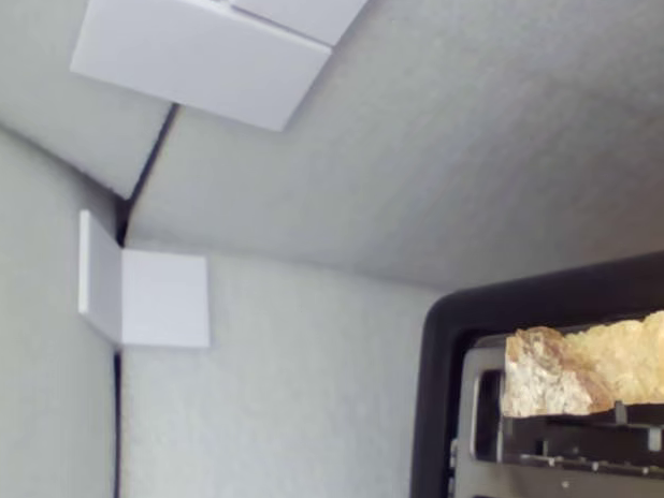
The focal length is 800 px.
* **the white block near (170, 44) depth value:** 412 mm
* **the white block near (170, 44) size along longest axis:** 118 mm
